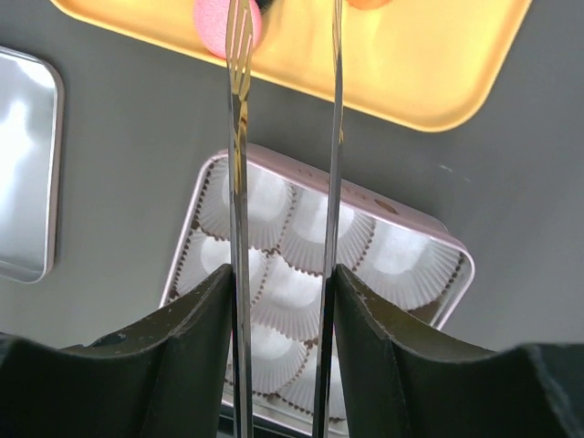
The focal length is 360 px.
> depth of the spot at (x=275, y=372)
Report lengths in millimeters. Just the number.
297
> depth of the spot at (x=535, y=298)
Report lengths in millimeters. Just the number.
282
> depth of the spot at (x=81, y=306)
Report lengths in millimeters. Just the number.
324
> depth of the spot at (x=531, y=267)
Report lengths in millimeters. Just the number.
274
